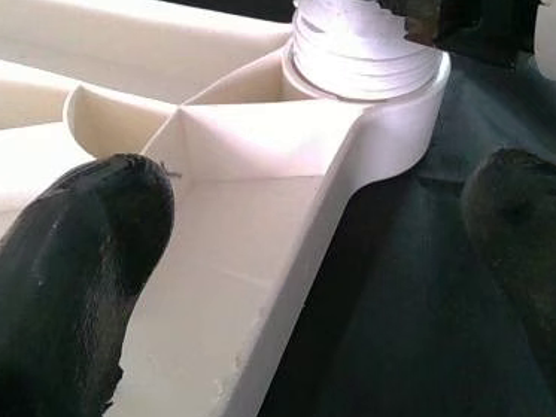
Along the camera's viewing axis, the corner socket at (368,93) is 18.2 centimeters out.
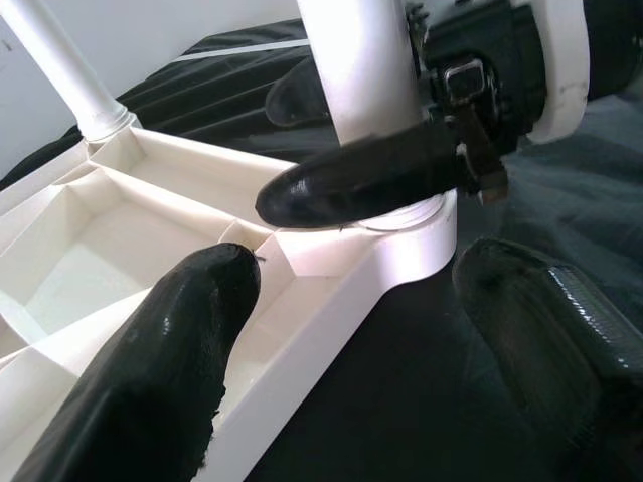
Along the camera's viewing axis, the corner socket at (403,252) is 18.0 centimeters out.
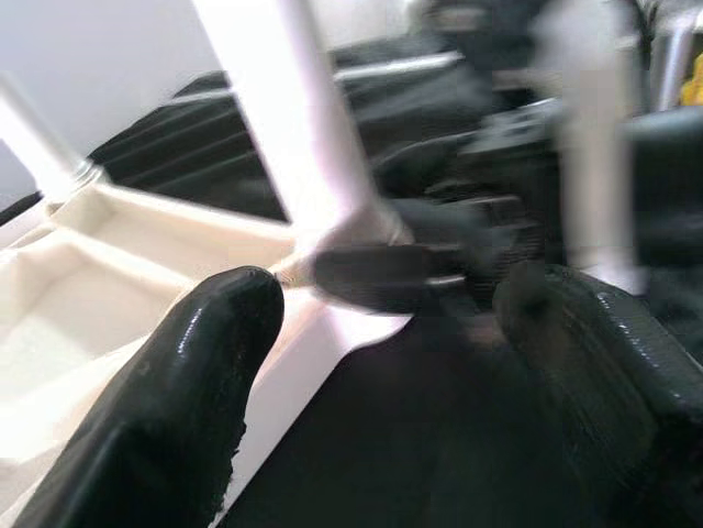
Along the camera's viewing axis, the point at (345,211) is 15.0 centimeters out.
